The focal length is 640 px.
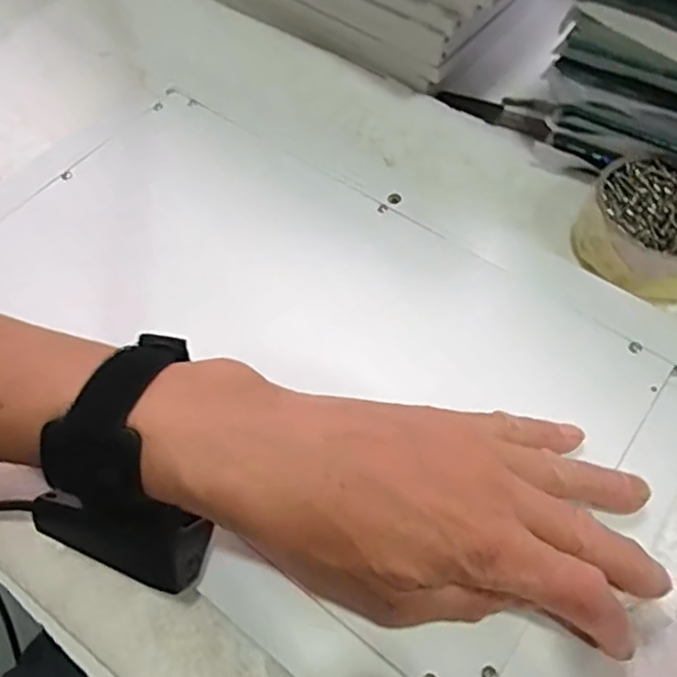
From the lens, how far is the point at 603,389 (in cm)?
32.7

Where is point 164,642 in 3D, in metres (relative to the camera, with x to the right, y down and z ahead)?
(-0.076, 0.134, 0.285)

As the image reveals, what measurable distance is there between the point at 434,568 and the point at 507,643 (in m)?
0.069

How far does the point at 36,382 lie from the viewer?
241 mm

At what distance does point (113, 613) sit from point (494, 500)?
0.180 meters

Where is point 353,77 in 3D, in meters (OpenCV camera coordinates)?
(0.012, -0.204, 0.495)

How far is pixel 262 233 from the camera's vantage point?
422 millimetres

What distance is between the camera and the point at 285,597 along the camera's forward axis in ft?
0.906

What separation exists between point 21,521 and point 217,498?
145 millimetres

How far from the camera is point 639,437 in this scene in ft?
1.005

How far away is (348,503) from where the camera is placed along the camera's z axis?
22.7cm

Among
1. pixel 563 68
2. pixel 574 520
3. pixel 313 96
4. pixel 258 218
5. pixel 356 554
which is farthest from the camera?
pixel 313 96

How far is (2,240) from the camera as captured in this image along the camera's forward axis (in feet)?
1.314

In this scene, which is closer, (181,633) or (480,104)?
(181,633)

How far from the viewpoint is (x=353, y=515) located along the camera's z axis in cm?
22.6

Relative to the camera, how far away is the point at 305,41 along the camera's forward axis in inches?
20.32

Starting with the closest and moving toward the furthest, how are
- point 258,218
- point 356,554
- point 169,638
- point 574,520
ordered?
point 356,554, point 574,520, point 169,638, point 258,218

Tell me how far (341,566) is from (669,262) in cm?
24.0

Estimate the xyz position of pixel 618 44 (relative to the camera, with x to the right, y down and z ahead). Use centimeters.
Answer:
(15.4, -16.1, 34.1)

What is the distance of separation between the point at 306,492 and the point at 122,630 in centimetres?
13.0

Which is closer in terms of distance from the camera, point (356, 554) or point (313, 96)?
point (356, 554)

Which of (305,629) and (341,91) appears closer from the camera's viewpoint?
(305,629)

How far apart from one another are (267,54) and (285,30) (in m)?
0.042
